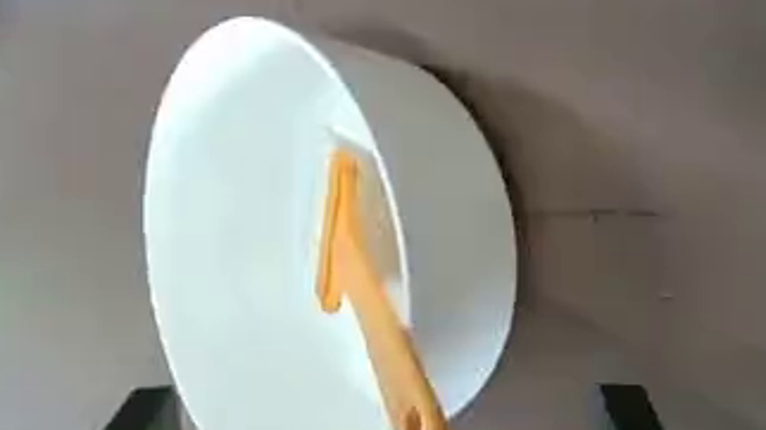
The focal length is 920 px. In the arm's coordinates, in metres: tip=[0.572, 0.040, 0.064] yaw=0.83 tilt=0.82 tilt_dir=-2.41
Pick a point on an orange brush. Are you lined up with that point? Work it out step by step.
Orange brush: at (381, 331)
Going straight down, the gripper lands at: (629, 324)
Error right in the image ≈ -0.029 m
Error up in the image ≈ 0.002 m
Image right, in the arm's axes = (cos(yaw), sin(yaw)) = (cos(0.83), sin(0.83)) = (0.675, 0.738)
Image up, in the arm's axes = (-sin(yaw), cos(yaw)) = (-0.738, 0.675)
Move = error right × image right + error up × image up = -0.029 × (0.675, 0.738) + 0.002 × (-0.738, 0.675) = (-0.021, -0.020) m
New position = tip + move = (0.572, 0.040) + (-0.021, -0.020) = (0.551, 0.020) m
Distance to move = √((-0.021)² + (-0.020)²) = 0.029 m
Lined up (within 0.02 m)? 0.029 ≥ 0.02, so no
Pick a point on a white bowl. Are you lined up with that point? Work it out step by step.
White bowl: at (253, 293)
Going straight down, the gripper lands at: (629, 324)
Error right in the image ≈ -0.119 m
Error up in the image ≈ -0.012 m (measured in the arm's xy plane; from this camera angle, the point appears above the landing spot)
Image right, in the arm's axes = (cos(yaw), sin(yaw)) = (cos(0.83), sin(0.83)) = (0.675, 0.738)
Image up, in the arm's axes = (-sin(yaw), cos(yaw)) = (-0.738, 0.675)
Move = error right × image right + error up × image up = -0.119 × (0.675, 0.738) + (-0.012) × (-0.738, 0.675) = (-0.071, -0.096) m
New position = tip + move = (0.572, 0.040) + (-0.071, -0.096) = (0.501, -0.056) m
Distance to move = √((-0.071)² + (-0.096)²) = 0.119 m
Lined up (within 0.02 m)? 0.119 ≥ 0.02, so no
